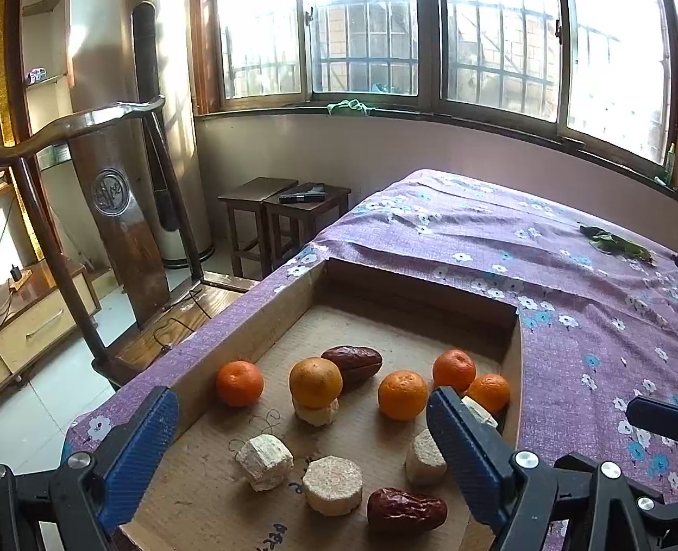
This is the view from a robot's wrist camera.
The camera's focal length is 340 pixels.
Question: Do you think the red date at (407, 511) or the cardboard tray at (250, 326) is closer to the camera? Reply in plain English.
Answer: It looks like the red date is nearer.

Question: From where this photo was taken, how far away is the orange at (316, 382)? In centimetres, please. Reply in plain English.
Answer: The camera is 19.0 centimeters from the orange at (316, 382).

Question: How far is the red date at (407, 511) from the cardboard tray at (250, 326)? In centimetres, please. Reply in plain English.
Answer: Somewhere around 17.8 centimeters.

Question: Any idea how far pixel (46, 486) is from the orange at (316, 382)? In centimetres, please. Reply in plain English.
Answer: Roughly 15.8 centimeters in a straight line.

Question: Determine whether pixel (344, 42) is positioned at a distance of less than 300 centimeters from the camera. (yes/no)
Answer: yes

